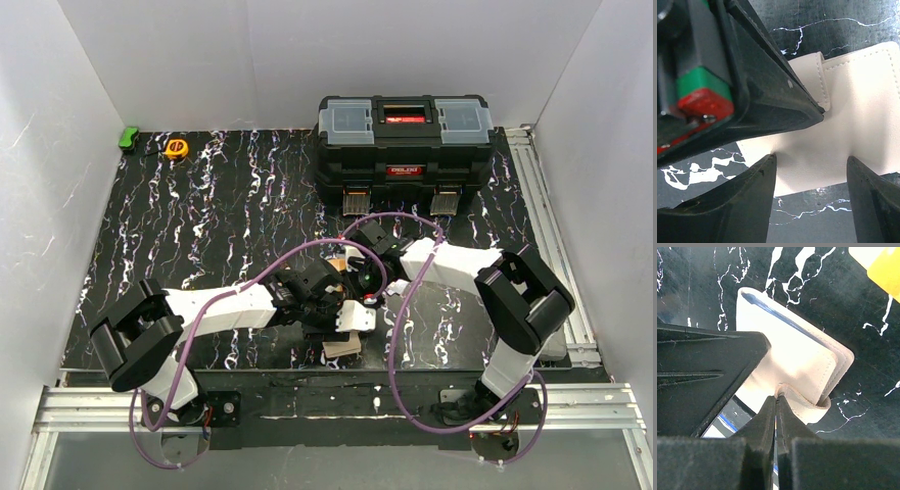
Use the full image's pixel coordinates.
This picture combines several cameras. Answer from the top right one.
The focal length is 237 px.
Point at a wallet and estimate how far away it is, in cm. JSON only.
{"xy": [864, 120], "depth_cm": 13.4}
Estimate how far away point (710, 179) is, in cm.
18.2
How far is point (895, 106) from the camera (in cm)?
12.9
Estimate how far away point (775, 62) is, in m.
0.08
